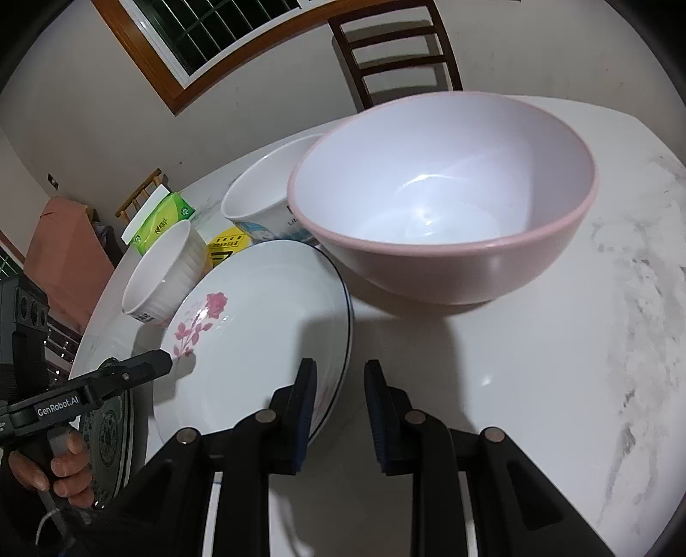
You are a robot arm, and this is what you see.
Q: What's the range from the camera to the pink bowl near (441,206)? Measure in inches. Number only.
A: 6.9
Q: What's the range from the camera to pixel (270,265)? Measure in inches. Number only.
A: 7.7
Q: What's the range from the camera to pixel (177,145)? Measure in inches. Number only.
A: 40.1
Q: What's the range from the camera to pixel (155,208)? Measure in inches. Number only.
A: 15.0
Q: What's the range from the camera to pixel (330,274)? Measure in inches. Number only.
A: 6.1
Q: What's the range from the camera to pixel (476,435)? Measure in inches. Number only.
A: 2.7
